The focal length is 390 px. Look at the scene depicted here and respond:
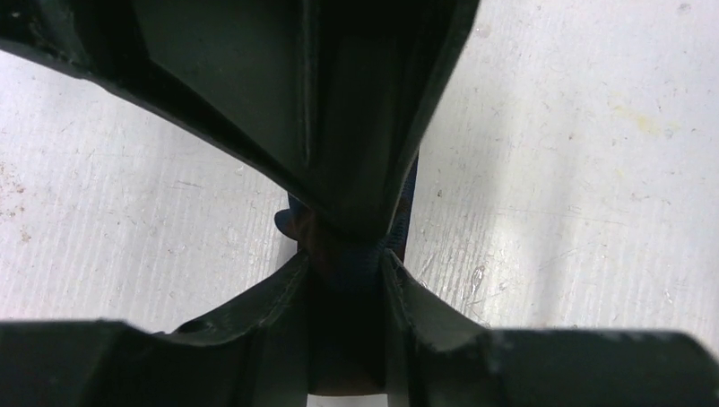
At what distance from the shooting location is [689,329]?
15.9 centimetres

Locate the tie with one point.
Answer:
(399, 214)

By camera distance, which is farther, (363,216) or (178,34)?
(363,216)

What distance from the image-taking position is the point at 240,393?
57 mm

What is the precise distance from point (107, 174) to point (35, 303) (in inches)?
2.33

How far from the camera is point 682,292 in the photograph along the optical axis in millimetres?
160

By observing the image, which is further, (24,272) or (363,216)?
(24,272)

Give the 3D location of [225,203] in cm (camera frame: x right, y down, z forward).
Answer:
(-5.4, 0.0, 15.7)

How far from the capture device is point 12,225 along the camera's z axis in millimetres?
156

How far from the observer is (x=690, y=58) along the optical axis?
164 millimetres

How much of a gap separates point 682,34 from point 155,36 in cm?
20.2

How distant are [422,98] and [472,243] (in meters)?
0.10

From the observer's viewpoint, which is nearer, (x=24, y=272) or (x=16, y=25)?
(x=16, y=25)

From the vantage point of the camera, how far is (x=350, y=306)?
0.429ft

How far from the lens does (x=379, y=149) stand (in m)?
0.09

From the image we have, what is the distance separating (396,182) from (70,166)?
14.0 centimetres

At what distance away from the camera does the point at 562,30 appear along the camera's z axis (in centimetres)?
16.3

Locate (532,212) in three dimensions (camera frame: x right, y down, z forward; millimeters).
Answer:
(72, 4, 160)
